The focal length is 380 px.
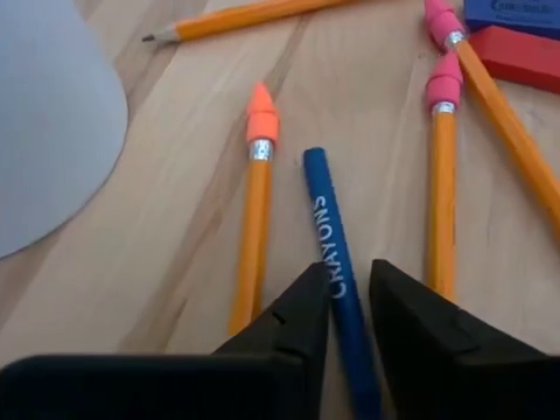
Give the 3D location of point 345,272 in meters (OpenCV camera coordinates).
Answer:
(0.018, 0.017, 0.103)

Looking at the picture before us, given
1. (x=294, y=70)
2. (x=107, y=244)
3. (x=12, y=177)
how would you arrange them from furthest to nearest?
(x=294, y=70) > (x=107, y=244) > (x=12, y=177)

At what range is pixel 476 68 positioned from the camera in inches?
4.95

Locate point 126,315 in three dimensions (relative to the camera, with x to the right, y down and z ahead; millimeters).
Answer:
(-42, 29, 108)

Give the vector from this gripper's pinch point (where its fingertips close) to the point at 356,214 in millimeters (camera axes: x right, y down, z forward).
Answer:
(4, -18, 8)

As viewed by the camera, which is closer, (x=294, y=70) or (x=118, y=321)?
(x=118, y=321)

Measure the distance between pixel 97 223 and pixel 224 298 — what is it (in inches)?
1.82

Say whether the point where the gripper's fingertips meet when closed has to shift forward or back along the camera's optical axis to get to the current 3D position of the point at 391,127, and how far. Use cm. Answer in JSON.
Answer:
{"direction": "forward", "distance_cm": 1.9}

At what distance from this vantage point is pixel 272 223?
0.116m

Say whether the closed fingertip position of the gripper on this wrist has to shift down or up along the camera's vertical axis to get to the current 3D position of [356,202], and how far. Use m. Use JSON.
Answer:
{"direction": "up", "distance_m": 0.021}

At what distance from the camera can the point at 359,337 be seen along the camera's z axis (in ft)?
0.312

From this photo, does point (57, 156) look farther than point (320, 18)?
No

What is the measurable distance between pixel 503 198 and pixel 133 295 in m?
0.116

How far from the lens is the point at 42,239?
0.119 metres

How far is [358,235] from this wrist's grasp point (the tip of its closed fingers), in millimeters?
13

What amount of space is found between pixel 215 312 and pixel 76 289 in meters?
0.041

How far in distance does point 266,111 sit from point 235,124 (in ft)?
0.043

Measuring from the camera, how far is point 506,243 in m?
0.109

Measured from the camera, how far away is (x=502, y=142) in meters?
0.121

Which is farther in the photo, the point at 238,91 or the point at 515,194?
the point at 238,91

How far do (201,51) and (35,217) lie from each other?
3.15 inches

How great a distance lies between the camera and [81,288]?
11.2 centimetres

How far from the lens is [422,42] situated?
140mm

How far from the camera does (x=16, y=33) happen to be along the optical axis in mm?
84

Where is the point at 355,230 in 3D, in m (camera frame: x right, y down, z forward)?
(0.023, 0.006, 0.114)

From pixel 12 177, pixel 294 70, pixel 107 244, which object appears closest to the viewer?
pixel 12 177

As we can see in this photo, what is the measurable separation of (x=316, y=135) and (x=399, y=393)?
0.082 m
